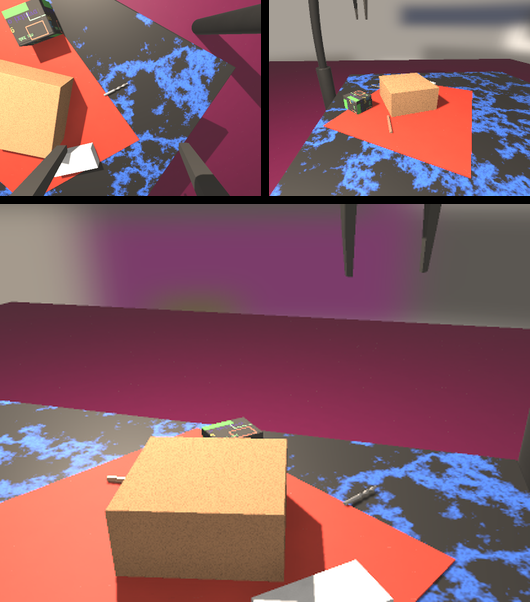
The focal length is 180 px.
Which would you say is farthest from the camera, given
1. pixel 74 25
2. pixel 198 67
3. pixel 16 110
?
pixel 198 67

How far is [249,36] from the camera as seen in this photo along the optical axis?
1.12 metres

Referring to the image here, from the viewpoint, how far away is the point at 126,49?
16.19 inches

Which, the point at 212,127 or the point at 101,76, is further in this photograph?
the point at 212,127

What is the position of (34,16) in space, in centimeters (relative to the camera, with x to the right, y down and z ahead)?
(-17.8, -15.1, 33.9)

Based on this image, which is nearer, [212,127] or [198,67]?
[198,67]

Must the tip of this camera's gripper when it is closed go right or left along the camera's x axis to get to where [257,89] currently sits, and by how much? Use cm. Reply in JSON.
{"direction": "right", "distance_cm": 86.5}

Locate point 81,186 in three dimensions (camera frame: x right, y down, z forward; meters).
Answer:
(-0.143, 0.258, 0.535)

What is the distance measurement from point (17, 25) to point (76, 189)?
0.45 m

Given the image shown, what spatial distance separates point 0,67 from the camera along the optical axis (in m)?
0.36

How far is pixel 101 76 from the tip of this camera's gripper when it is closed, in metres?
0.30

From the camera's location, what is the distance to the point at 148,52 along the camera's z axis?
41.4 centimetres

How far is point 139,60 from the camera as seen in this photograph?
419mm

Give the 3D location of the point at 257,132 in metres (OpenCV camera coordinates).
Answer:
(0.932, 0.252, 1.337)

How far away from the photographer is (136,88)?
17.36 inches

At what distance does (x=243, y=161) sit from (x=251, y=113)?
414 millimetres

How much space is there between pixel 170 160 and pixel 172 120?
124 mm

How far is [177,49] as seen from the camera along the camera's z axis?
412mm

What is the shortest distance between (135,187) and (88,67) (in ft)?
1.22

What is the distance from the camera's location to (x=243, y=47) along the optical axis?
1.14 m

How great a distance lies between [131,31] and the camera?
1.310 feet

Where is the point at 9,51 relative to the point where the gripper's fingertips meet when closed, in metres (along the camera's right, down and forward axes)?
(-0.263, -0.143, 0.260)

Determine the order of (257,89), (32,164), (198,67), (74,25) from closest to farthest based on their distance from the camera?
(74,25) → (198,67) → (32,164) → (257,89)

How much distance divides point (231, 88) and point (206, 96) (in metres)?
0.92

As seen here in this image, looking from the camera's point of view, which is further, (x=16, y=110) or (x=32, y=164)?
(x=32, y=164)

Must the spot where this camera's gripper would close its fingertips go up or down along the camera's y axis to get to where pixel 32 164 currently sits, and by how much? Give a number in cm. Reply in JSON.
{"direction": "down", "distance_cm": 14.3}

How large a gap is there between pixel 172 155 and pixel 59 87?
1.132 feet
